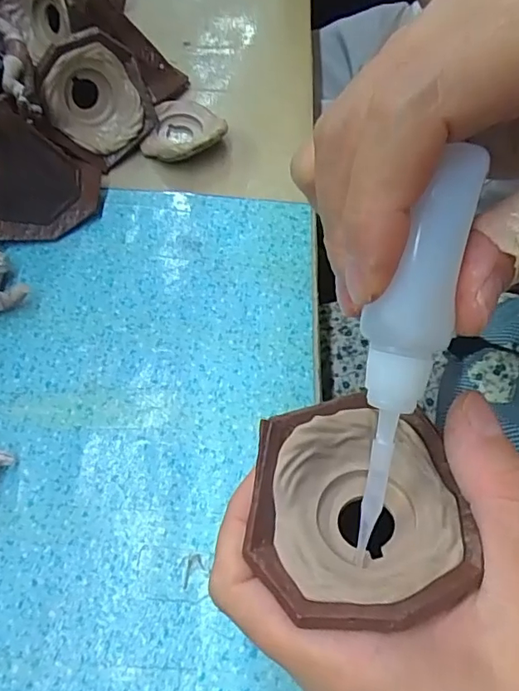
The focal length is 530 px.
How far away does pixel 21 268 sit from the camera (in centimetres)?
27.4

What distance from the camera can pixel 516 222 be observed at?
0.426 ft

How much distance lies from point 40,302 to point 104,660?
164 millimetres

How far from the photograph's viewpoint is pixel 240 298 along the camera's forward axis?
10.78 inches

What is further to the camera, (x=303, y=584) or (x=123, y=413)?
(x=123, y=413)

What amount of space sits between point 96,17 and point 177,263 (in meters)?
0.145

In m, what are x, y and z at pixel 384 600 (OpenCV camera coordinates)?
(0.031, 0.064, 0.133)

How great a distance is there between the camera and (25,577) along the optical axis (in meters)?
0.208

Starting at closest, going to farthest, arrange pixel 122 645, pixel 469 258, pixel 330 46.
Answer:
pixel 469 258 < pixel 122 645 < pixel 330 46

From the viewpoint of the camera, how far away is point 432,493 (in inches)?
5.89

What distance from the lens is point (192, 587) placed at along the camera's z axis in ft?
0.687

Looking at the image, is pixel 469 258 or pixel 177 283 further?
pixel 177 283

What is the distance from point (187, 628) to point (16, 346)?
0.148 m

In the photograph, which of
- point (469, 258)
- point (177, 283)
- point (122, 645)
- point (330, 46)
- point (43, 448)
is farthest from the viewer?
point (330, 46)

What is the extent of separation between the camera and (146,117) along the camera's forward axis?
309mm

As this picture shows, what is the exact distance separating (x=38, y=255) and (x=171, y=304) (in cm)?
7.7

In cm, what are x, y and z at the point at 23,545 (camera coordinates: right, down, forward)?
(-9.4, 8.0, 21.3)

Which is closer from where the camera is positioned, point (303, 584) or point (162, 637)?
point (303, 584)

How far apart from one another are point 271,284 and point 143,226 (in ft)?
0.256

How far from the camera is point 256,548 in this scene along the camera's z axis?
149 mm

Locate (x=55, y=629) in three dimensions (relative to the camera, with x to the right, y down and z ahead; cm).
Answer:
(-7.7, 10.7, 20.0)

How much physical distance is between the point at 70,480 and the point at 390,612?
5.78 inches

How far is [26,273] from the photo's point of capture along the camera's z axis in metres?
0.273
